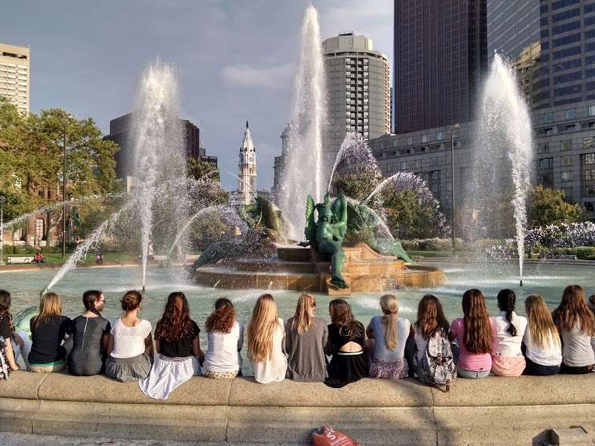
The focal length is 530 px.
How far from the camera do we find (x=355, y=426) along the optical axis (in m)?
5.04

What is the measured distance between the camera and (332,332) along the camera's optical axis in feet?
18.7

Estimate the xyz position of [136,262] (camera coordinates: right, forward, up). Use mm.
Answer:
(-11488, 37804, -2795)

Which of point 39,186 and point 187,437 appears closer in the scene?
point 187,437

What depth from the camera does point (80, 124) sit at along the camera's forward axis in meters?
53.3

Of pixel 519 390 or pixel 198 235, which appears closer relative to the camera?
pixel 519 390

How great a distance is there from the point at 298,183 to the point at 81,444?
28647 mm

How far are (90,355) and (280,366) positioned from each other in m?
1.99

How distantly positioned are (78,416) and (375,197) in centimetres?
5861

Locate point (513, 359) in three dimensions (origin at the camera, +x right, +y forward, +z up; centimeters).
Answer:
(221, 547, -140)

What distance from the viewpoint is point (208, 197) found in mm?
65222

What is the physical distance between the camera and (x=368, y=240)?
20.1 m

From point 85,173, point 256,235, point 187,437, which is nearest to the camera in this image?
point 187,437

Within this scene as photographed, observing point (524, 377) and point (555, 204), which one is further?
point (555, 204)

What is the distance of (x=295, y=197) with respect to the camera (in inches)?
1292

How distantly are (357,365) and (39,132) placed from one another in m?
53.4

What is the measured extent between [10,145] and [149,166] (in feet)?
48.6

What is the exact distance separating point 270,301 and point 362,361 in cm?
114

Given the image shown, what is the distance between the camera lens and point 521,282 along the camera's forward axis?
21698mm

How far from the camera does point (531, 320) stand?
221 inches

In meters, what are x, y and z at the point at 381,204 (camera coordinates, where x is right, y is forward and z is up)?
(9.76, 61.87, 2.12)

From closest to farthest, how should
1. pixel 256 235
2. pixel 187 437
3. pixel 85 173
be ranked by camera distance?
pixel 187 437, pixel 256 235, pixel 85 173

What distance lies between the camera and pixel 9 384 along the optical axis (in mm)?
5383
